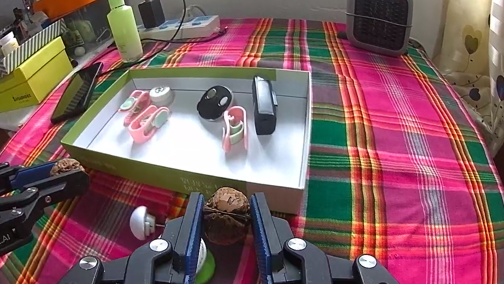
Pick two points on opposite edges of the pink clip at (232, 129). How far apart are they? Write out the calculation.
True size: about 2.2 cm
Endpoints: (223, 129), (247, 129)
Apparent size = 247 - 223 = 24 px
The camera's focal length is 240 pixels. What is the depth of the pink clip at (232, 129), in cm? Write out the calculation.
Depth = focal length * true size / apparent size = 240 * 2.2 / 24 = 22.0 cm
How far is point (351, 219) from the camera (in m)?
0.15
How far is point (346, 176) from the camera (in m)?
0.18
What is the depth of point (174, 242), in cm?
8.0
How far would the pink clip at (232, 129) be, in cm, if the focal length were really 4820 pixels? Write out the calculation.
Depth = focal length * true size / apparent size = 4820 * 2.2 / 24 = 441.8 cm
